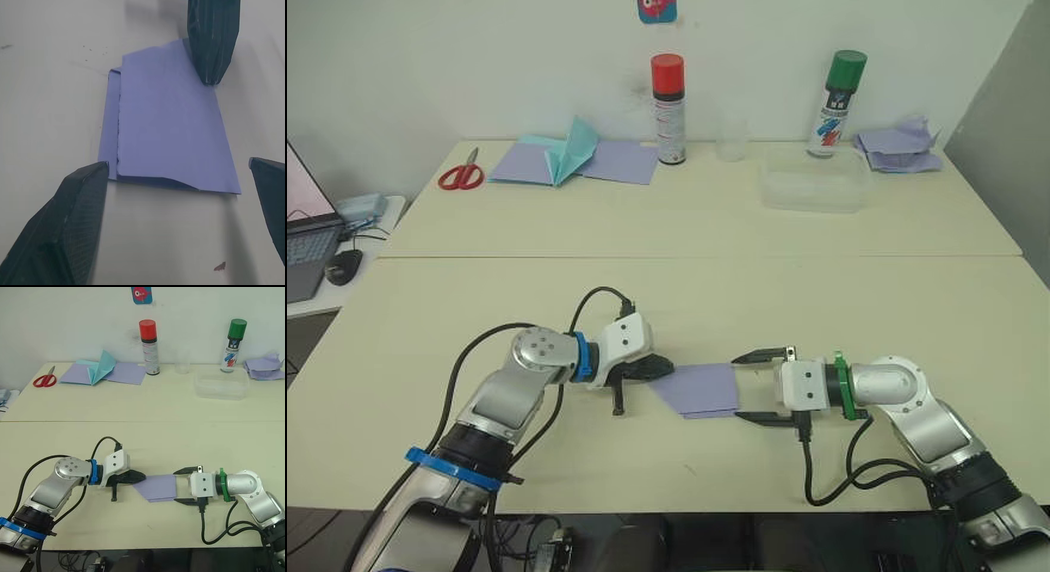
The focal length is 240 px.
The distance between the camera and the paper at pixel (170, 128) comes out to thirteen centimetres.
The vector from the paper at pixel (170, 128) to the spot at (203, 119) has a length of three centimetres.
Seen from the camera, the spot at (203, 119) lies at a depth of fourteen centimetres.
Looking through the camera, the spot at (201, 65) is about fifteen centimetres away.
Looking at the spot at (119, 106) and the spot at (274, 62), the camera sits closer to the spot at (119, 106).
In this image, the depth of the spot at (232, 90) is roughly sixteen centimetres.
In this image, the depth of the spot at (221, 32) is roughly fifteen centimetres.
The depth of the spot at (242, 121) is fifteen centimetres.
